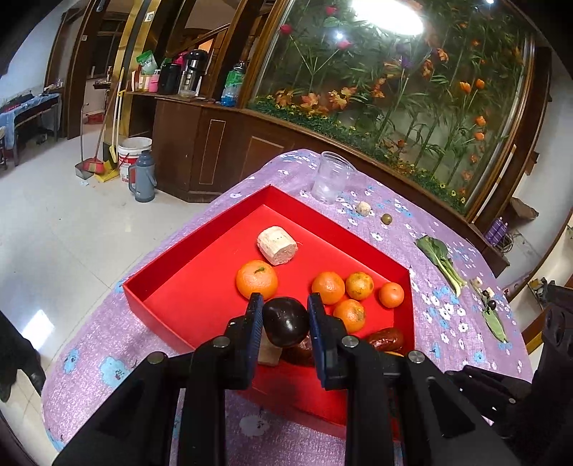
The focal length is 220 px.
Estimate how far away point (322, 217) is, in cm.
29.1
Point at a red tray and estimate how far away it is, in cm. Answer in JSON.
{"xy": [186, 296], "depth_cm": 16.4}
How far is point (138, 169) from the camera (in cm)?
118.4
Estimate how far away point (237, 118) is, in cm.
123.6
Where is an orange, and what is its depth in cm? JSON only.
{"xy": [255, 277], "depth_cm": 17.5}
